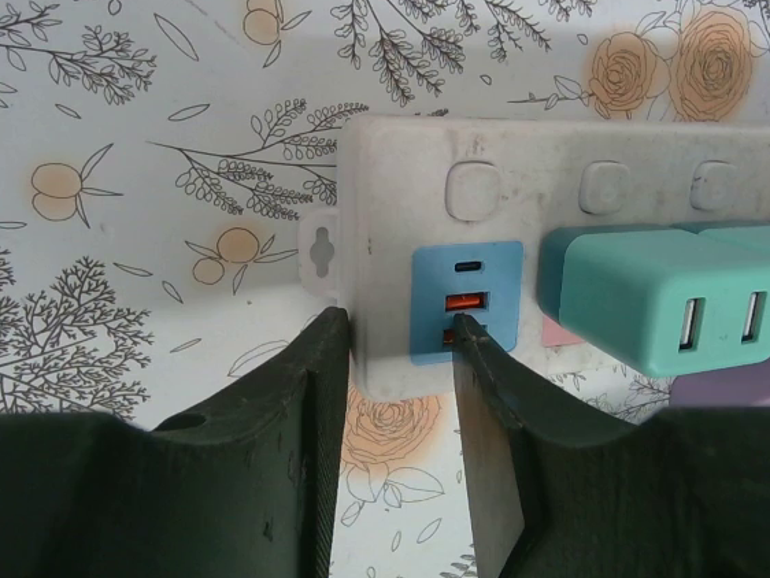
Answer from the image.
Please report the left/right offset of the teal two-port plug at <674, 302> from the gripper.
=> 2.3 inches right.
